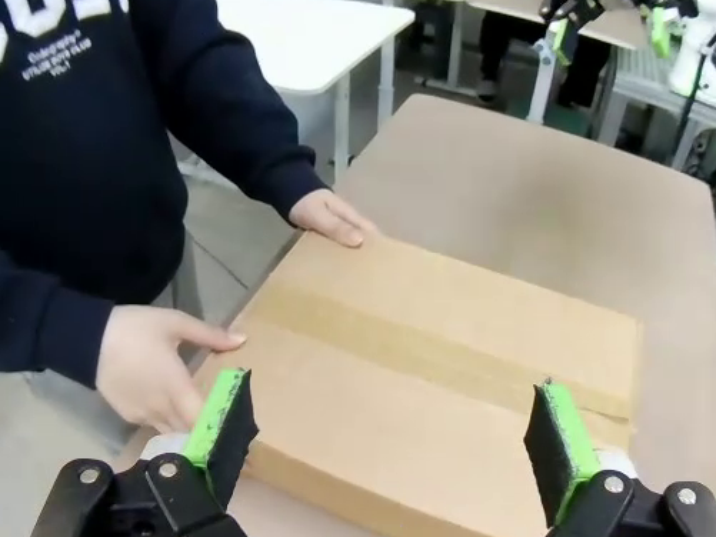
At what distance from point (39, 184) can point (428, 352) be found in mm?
377

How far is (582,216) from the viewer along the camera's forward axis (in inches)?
28.01

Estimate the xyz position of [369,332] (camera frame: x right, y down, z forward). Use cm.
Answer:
(1.0, 5.5, 44.3)

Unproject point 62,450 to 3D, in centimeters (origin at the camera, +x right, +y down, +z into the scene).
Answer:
(-82.3, 51.1, 122.2)

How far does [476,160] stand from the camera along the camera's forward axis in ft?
2.623

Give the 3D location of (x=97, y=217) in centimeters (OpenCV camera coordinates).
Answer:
(-26.5, -5.1, 48.3)

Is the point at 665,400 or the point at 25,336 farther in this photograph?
the point at 665,400

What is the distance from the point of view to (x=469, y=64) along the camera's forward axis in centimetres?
269.3

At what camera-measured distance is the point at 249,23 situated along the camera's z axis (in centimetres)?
126.5

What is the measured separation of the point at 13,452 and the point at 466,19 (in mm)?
2822

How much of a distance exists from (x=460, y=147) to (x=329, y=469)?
0.611 m

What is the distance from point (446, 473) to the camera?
0.354 metres

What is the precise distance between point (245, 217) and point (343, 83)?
833 mm

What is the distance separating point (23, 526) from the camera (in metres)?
1.052

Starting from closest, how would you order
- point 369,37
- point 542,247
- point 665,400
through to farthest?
point 665,400
point 542,247
point 369,37

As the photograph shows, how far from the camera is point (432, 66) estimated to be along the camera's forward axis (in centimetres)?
274.6

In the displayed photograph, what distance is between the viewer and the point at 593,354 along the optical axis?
424 mm

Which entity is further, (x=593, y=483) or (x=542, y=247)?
(x=542, y=247)

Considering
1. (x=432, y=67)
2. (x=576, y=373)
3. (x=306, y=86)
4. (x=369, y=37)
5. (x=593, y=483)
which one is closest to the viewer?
(x=593, y=483)

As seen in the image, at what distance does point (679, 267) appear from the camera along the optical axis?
64.1 centimetres

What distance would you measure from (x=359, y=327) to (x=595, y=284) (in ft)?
1.148

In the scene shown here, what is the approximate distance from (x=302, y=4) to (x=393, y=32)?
0.338 metres

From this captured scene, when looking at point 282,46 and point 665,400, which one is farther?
point 282,46
